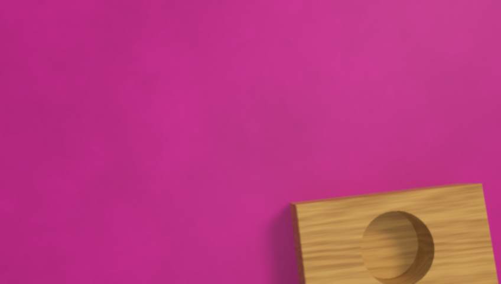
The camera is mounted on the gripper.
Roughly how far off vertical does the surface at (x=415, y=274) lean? 0 degrees.
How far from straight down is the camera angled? 6 degrees.
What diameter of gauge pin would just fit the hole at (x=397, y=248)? 0.039 m.
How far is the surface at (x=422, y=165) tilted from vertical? 90 degrees.
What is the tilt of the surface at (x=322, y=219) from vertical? 90 degrees.
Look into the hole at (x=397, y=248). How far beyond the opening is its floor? 0.019 m.
